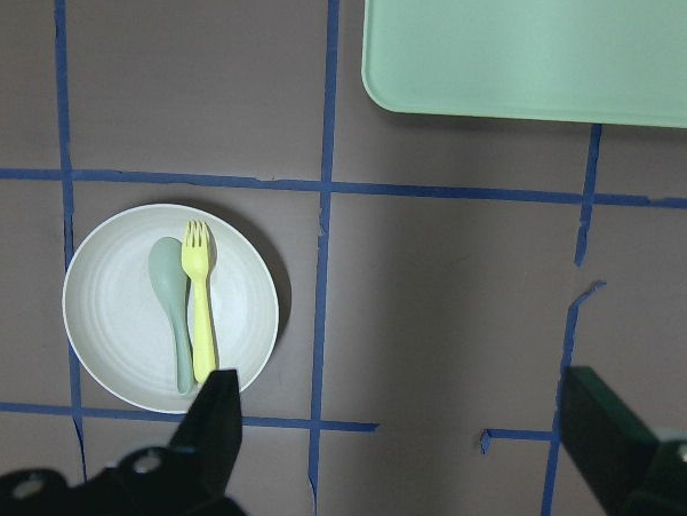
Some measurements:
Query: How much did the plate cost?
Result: Can't tell from the photo.
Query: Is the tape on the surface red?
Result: No, the tape is blue.
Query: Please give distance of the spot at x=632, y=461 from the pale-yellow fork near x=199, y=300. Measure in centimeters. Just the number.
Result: 43.3
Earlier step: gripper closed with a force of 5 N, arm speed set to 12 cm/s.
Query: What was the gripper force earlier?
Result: 5 N
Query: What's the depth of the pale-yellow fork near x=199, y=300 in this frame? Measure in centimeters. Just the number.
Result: 49.5
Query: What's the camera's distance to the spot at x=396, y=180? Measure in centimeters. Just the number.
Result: 47.9
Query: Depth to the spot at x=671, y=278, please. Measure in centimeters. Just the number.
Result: 48.5
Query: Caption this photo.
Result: A robot gripper hovers over a taped surface with tableware and a green tray.
